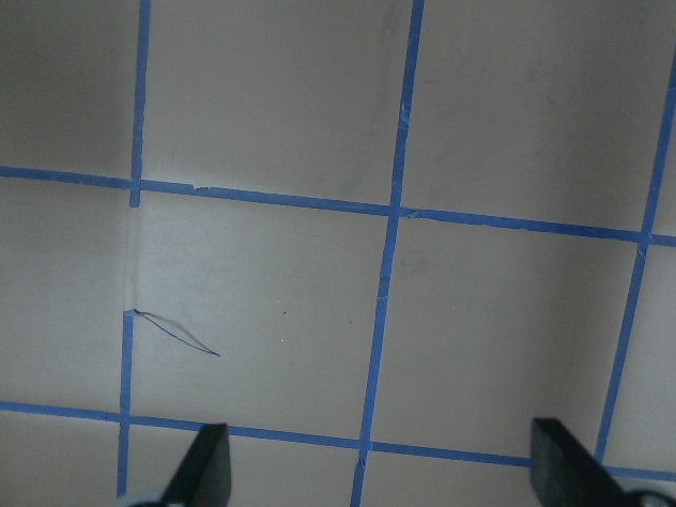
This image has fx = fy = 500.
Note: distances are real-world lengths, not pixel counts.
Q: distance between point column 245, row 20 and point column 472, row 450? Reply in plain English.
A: It comes to 468 mm.
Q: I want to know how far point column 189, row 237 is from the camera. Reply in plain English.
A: That's 478 mm.
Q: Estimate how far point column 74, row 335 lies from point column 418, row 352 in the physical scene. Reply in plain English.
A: Best guess: 343 mm.
